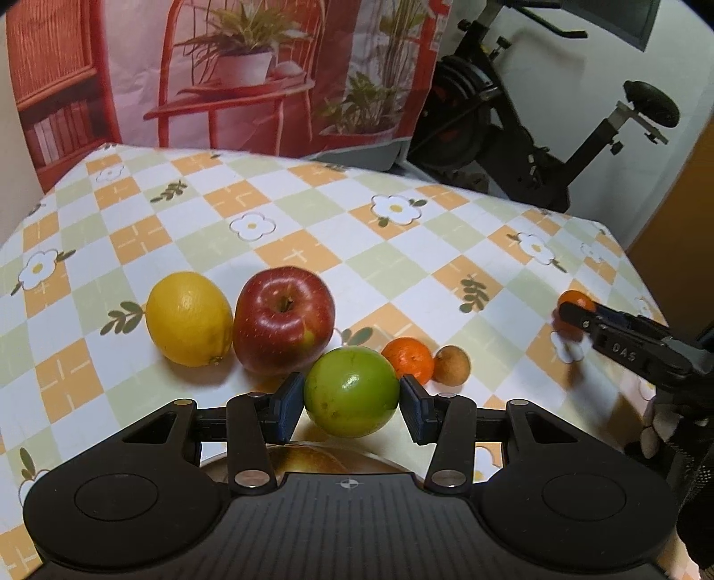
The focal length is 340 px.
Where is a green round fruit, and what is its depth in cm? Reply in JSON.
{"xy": [351, 393], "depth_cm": 13.3}
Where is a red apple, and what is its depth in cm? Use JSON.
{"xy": [284, 319], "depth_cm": 18.0}
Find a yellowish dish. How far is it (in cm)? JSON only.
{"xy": [313, 460], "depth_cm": 13.2}
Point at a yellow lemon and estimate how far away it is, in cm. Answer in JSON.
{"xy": [190, 319], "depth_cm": 17.8}
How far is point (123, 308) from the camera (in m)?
0.22
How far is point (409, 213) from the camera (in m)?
0.36
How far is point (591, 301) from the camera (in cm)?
26.6
